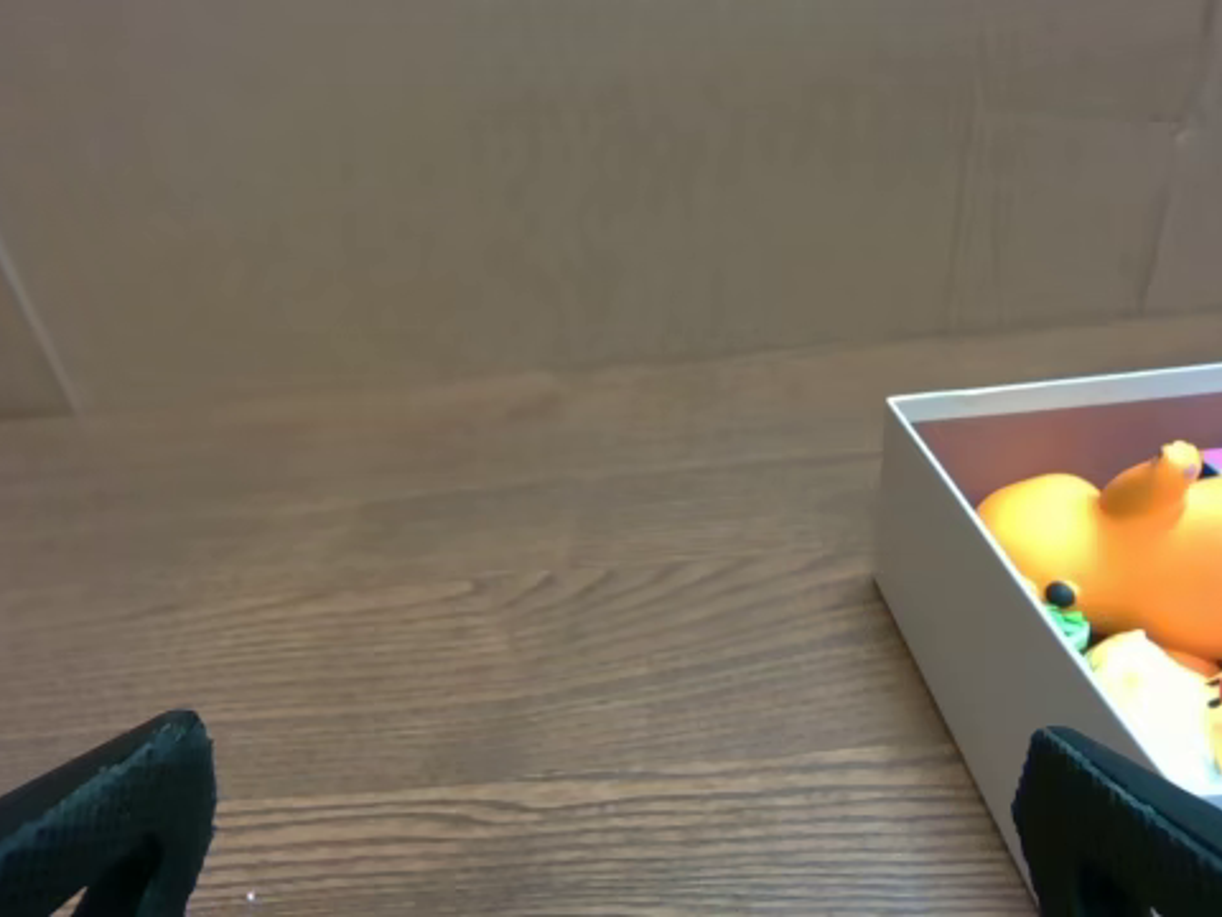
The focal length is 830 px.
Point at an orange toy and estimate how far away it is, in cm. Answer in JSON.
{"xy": [1215, 561], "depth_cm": 26.5}
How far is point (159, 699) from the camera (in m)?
0.351
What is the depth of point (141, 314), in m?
0.587
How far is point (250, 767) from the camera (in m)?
0.314
